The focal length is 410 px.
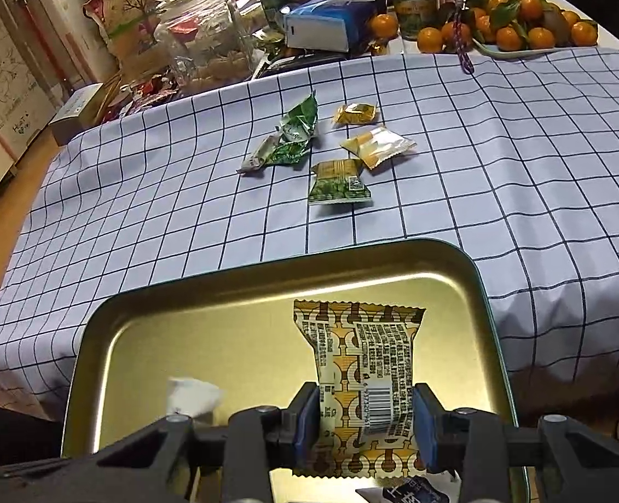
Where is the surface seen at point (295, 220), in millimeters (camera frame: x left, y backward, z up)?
(13, -377, 28)

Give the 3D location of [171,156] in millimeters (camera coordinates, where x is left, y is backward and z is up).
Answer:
(197, -544, 135)

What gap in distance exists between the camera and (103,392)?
300mm

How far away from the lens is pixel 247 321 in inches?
11.98

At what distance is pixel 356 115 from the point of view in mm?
443

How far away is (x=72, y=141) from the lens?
586mm

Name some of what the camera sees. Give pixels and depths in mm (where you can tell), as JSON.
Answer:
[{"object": "glass jar", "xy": [206, 44]}, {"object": "blue box", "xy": [332, 22], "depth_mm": 516}, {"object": "dark wrapper", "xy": [409, 495]}]

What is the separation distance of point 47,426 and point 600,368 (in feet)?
1.846

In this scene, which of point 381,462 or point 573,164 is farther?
point 573,164

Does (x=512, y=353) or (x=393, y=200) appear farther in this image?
(x=393, y=200)

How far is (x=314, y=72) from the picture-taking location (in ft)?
1.669

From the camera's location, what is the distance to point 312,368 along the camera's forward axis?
26.6 centimetres

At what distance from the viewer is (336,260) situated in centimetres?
29.0

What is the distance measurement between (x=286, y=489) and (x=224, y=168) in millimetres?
368

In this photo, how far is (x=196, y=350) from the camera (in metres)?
0.301

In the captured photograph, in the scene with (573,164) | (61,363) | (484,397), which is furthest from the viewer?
(61,363)

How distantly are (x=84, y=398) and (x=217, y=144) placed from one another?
0.357 m

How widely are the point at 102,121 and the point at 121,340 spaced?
524 mm
